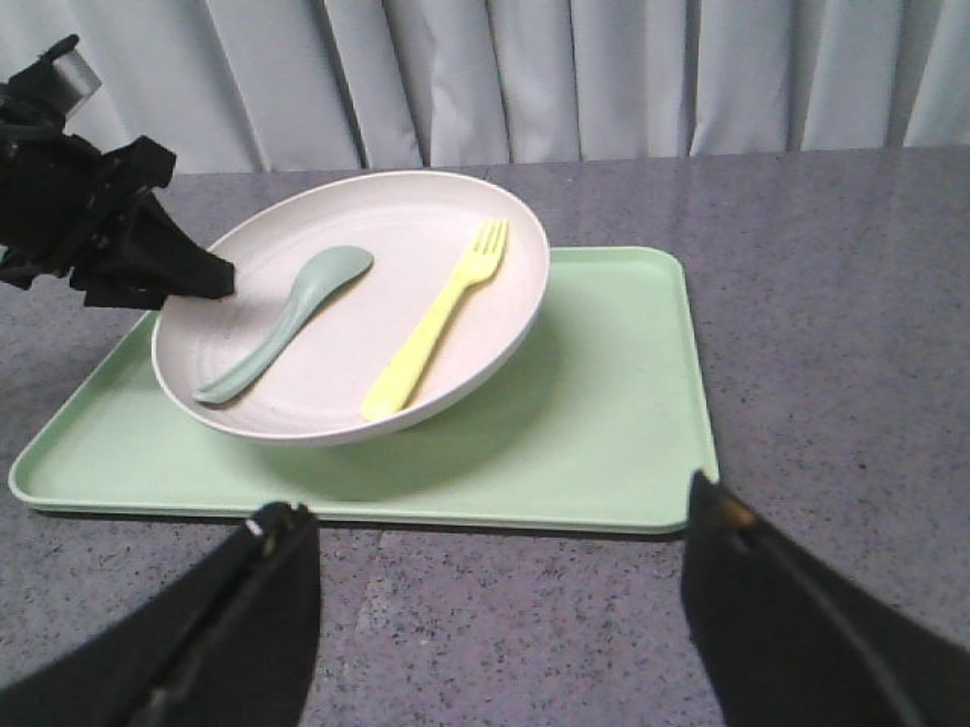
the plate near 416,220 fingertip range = 398 mm
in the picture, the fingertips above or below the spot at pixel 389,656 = above
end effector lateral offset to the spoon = 101 mm left
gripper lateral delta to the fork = 54 mm left
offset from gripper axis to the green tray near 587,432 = 54 mm right, 117 mm down
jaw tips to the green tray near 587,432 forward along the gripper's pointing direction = 269 mm
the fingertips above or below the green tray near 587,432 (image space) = below
